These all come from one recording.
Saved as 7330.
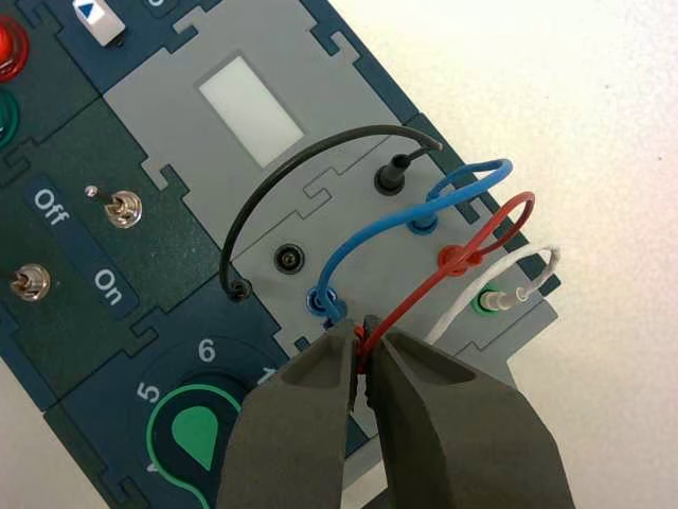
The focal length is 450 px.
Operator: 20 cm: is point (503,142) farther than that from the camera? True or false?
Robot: True
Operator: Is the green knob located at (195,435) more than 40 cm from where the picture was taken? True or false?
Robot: False
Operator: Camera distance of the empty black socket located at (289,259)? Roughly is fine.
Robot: Roughly 20 cm
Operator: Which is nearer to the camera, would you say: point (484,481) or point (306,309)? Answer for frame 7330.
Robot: Point (484,481)
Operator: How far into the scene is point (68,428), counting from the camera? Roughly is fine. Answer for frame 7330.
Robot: Roughly 20 cm
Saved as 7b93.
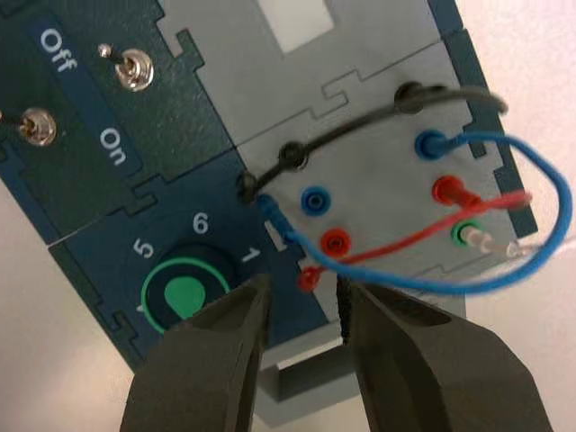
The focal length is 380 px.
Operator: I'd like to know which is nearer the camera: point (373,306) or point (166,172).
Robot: Point (373,306)
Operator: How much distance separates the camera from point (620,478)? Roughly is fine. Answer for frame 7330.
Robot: Roughly 28 cm
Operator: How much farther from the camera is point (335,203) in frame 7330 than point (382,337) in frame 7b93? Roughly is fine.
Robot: 11 cm
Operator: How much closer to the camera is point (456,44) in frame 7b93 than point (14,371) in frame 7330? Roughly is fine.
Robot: 4 cm
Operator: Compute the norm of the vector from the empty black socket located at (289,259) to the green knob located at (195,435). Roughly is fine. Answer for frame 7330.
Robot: Roughly 8 cm
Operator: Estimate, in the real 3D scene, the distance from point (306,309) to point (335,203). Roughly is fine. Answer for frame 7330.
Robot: Roughly 5 cm
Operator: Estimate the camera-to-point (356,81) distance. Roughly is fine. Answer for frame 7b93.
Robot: Roughly 17 cm
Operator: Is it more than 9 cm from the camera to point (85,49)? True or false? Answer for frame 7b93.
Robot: True
